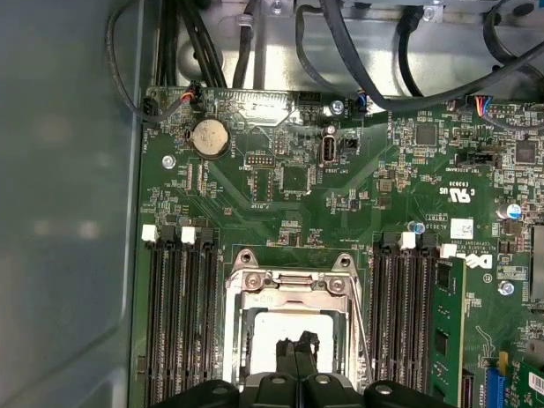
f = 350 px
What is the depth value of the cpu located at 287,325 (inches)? 7.4
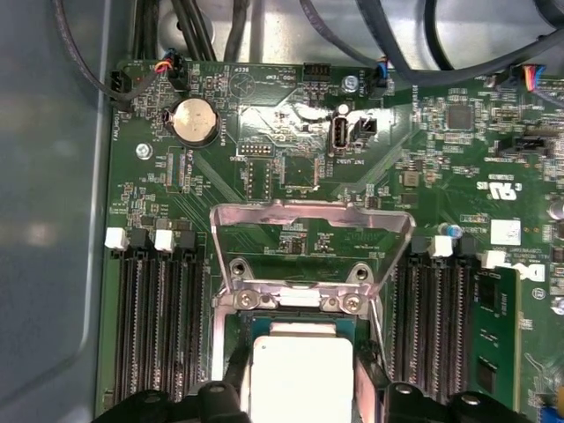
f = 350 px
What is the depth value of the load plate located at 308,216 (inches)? 6.3
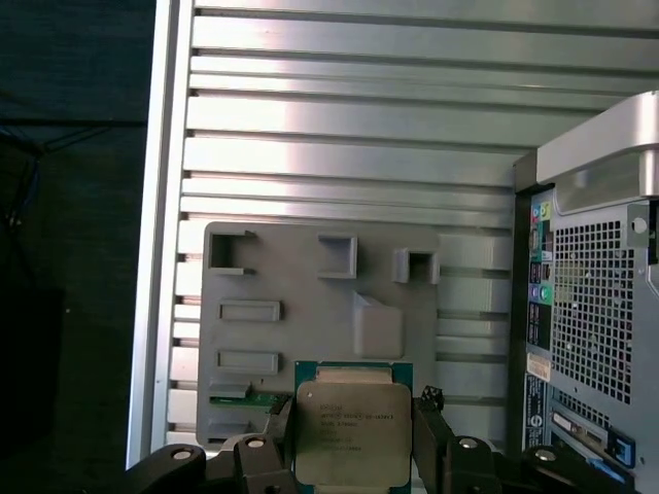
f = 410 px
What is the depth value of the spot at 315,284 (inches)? 14.8
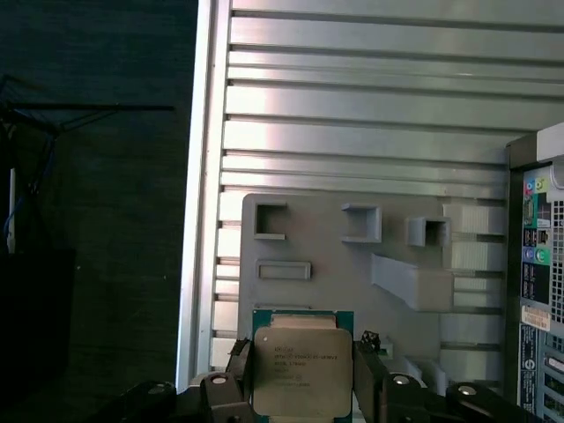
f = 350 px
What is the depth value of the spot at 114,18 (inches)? 49.7
